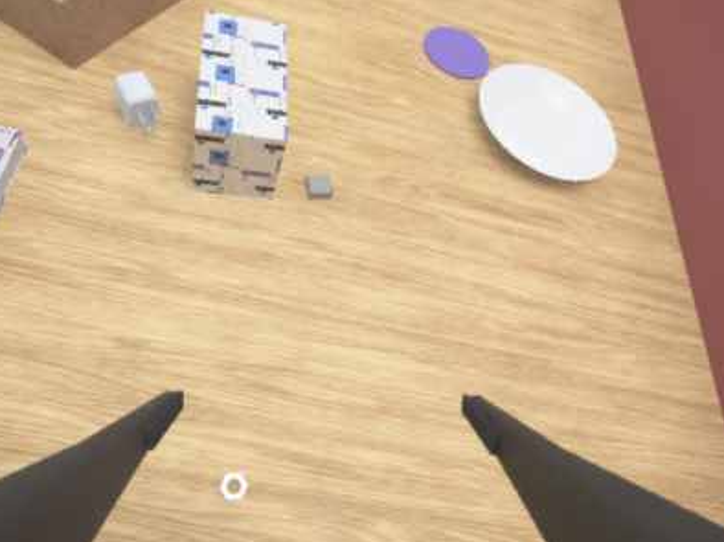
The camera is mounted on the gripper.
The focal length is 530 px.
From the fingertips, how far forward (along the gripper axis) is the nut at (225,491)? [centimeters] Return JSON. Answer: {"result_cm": 17.4}
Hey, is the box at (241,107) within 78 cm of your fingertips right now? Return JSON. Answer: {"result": true}
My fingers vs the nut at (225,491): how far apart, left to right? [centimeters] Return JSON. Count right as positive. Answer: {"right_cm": -6.8}
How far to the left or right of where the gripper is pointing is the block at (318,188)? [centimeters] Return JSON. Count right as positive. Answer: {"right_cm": -0.6}
